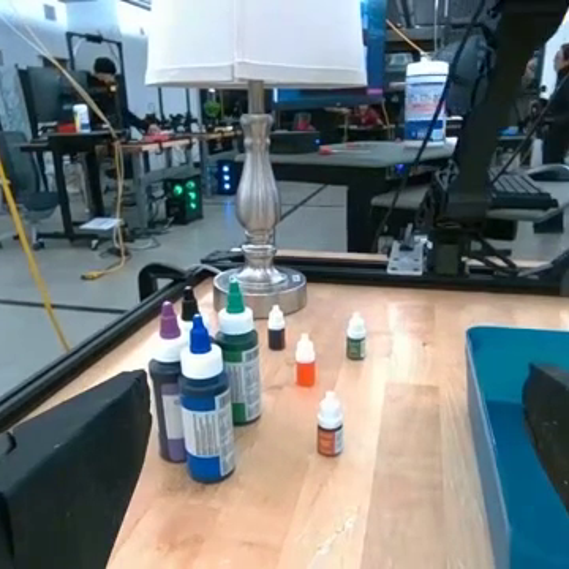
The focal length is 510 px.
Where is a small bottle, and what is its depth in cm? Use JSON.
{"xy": [332, 416], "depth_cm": 38.2}
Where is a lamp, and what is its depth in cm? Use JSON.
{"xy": [226, 45], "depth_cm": 47.0}
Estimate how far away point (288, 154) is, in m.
1.264
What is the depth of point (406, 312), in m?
0.638
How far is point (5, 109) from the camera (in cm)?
494.7
